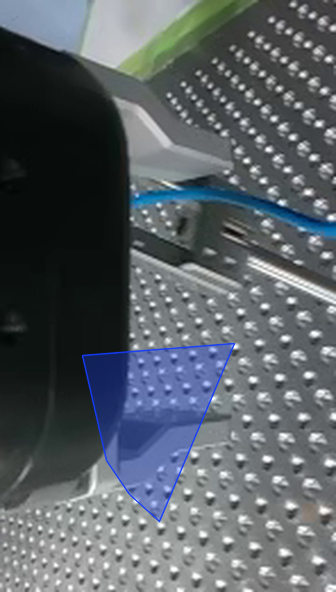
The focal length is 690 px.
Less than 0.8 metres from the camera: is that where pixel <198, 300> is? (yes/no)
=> yes
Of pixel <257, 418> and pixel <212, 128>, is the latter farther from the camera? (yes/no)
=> yes
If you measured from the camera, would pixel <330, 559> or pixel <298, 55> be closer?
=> pixel <330, 559>
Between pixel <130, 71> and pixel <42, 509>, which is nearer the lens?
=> pixel <42, 509>
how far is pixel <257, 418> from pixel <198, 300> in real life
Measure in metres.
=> 0.103 metres
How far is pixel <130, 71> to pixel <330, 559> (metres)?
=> 0.496 metres
